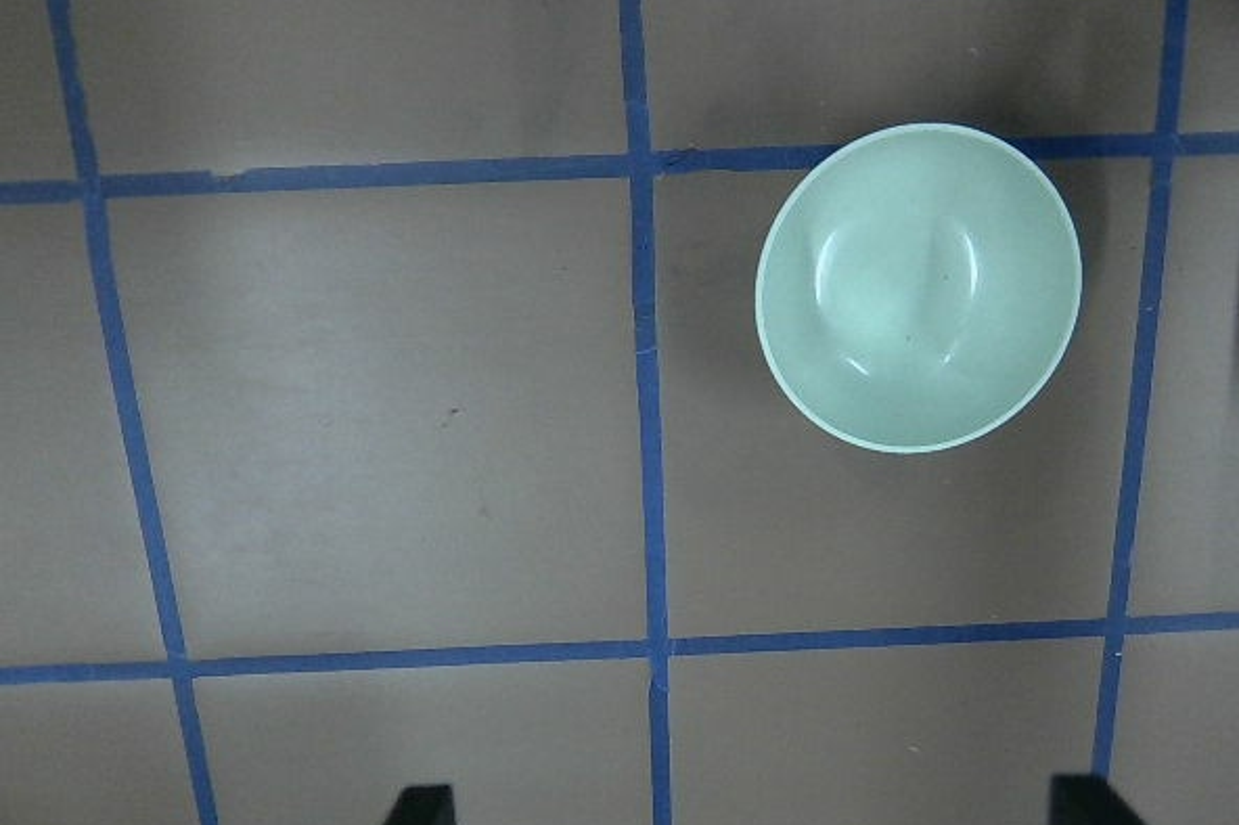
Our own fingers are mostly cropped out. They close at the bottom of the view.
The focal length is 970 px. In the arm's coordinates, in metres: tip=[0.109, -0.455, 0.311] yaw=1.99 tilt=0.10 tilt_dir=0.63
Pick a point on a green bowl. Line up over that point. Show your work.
Green bowl: pixel (924, 273)
Where the gripper would land: (684, 430)
Offset right in the picture: about 0.111 m
Offset up in the picture: about 0.073 m
Picture right, in the arm's axes = (cos(yaw), sin(yaw)) = (cos(1.99), sin(1.99)) = (-0.407, 0.913)
Picture up, in the arm's axes = (-sin(yaw), cos(yaw)) = (-0.913, -0.407)
Move = offset right * picture right + offset up * picture up = 0.111 * (-0.407, 0.913) + 0.073 * (-0.913, -0.407) = (-0.112, 0.072) m
Target = tip + move = (0.109, -0.455) + (-0.112, 0.072) = (-0.003, -0.383) m
Distance to move = sqrt((-0.112)^2 + 0.072^2) = 0.133 m
Lined up already (within 0.02 m)? 0.133 >= 0.02, so no
